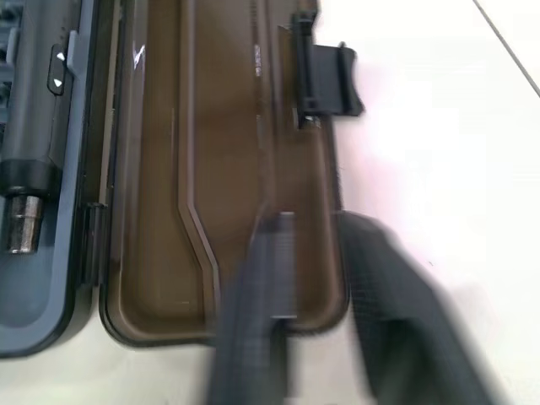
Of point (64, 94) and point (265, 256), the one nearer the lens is point (265, 256).
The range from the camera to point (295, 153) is 12.6 cm.
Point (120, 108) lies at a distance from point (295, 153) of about 6.9 cm.
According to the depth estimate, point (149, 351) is 11.8 cm from the camera.
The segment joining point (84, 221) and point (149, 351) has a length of 5.1 cm.
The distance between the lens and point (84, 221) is 11.1 cm.
